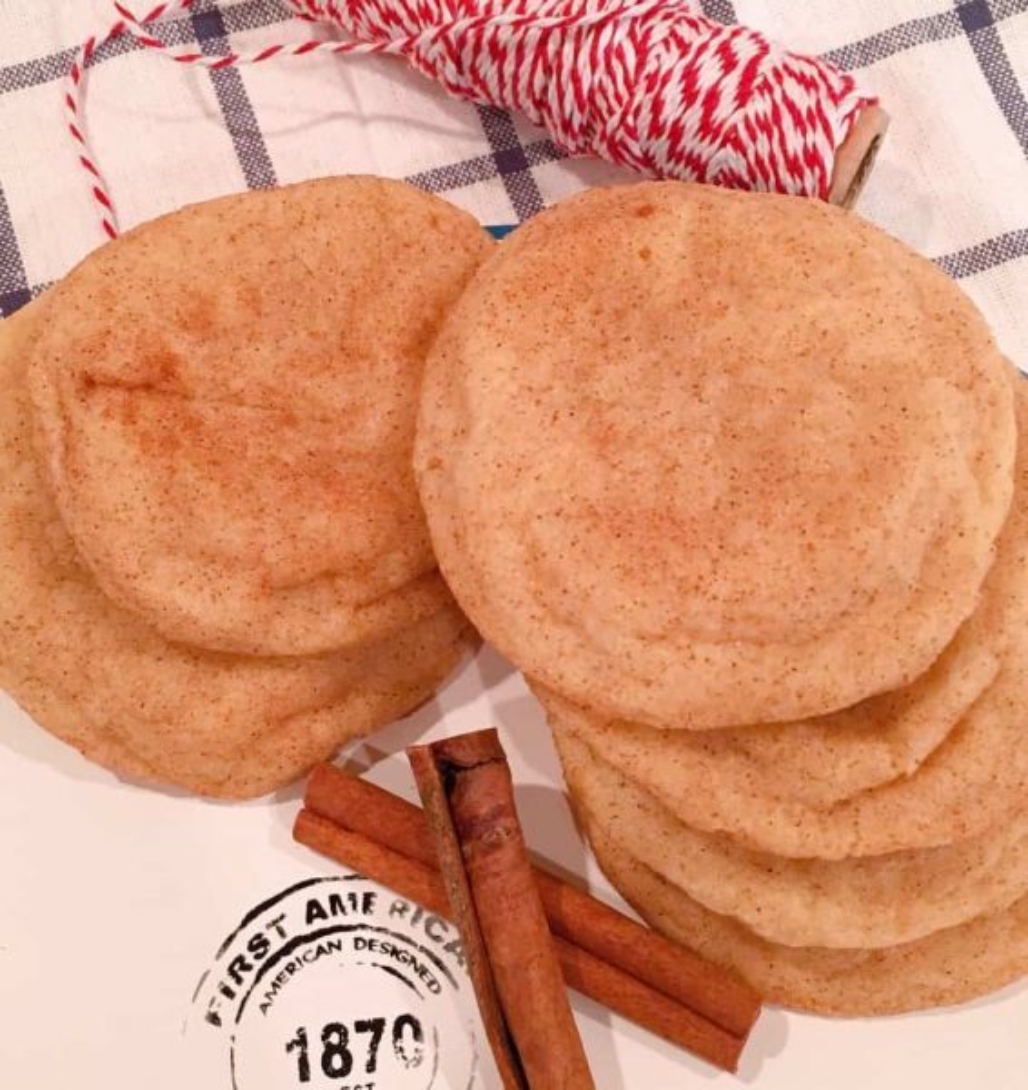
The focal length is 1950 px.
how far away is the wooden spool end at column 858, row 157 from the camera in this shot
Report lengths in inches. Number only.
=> 14.0
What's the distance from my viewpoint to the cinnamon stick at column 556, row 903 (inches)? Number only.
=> 12.8
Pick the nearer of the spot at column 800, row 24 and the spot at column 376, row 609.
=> spot at column 376, row 609
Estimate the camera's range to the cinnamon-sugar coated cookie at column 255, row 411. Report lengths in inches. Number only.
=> 12.4
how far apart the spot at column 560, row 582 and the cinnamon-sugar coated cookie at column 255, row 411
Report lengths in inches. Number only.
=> 2.3
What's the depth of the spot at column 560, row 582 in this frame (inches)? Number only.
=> 11.6
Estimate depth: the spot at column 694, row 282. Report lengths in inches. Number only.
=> 12.1
